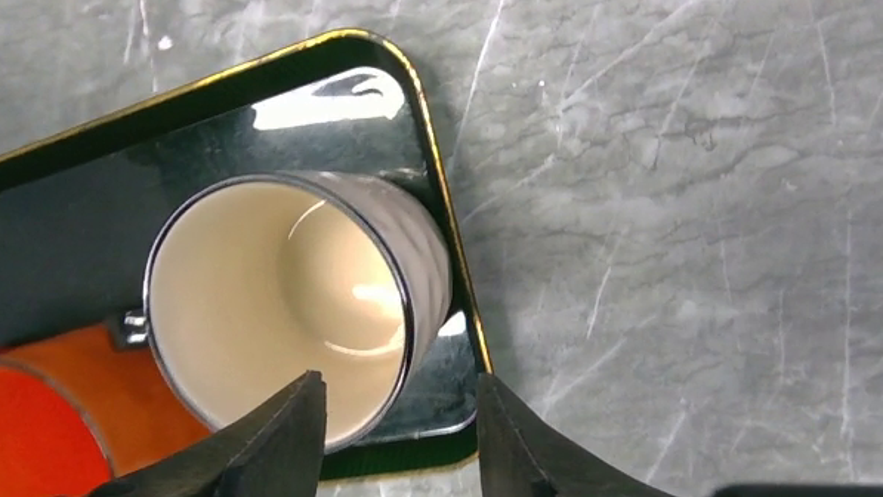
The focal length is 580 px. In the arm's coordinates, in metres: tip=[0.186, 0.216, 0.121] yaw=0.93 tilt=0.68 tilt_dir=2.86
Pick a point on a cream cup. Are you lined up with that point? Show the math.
Cream cup: at (283, 275)
Going straight down, the gripper lands at: (428, 354)
Gap right in the image: about -0.079 m
Gap up in the image: about 0.010 m
Image right, in the arm's axes = (cos(yaw), sin(yaw)) = (cos(0.93), sin(0.93)) = (0.598, 0.802)
Image up, in the arm's axes = (-sin(yaw), cos(yaw)) = (-0.802, 0.598)
Move = gap right * image right + gap up * image up = -0.079 * (0.598, 0.802) + 0.010 * (-0.802, 0.598) = (-0.055, -0.057) m
Target = tip + move = (0.186, 0.216) + (-0.055, -0.057) = (0.131, 0.159) m
Distance to move = sqrt((-0.055)^2 + (-0.057)^2) = 0.079 m
Lined up (within 0.02 m)? 0.079 >= 0.02, so no
